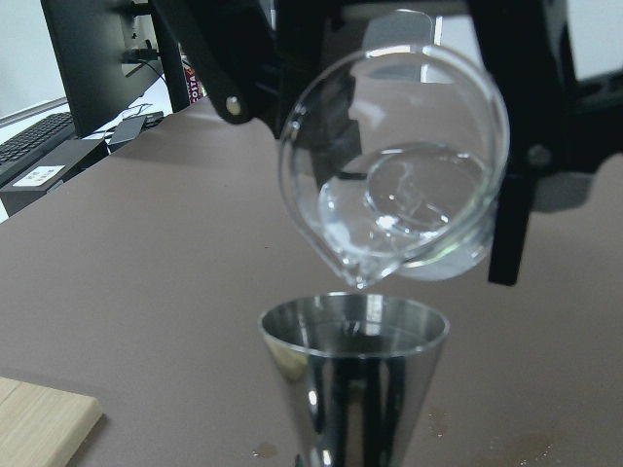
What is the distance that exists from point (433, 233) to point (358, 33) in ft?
0.167

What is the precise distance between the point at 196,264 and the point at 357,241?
1.281ft

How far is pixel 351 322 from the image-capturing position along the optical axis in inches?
5.39

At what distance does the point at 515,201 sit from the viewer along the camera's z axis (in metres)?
0.106

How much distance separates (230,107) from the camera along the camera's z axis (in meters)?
0.132

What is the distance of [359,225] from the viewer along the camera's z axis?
0.108 m

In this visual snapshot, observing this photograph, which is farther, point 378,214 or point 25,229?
point 25,229

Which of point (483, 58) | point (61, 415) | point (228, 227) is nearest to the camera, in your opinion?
point (483, 58)

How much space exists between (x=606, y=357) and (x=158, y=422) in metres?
0.339

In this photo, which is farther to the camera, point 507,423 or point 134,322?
point 134,322

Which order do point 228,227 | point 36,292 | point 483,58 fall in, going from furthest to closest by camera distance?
point 228,227
point 36,292
point 483,58

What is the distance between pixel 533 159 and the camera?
0.329 feet

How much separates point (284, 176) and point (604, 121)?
0.074m

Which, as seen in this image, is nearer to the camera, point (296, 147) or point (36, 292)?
point (296, 147)

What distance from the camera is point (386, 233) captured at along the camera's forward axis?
0.104m

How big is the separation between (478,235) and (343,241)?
0.033 meters

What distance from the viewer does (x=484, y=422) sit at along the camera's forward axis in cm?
30.6

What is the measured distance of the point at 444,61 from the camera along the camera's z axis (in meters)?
0.095

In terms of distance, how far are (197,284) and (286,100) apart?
14.04 inches

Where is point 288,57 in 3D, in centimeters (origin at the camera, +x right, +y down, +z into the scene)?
(-0.6, -4.3, 10.9)

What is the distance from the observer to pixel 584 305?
15.70 inches

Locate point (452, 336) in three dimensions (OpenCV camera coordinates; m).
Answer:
(0.116, 0.083, 0.375)

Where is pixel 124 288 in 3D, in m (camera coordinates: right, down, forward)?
(-0.185, 0.052, 0.445)
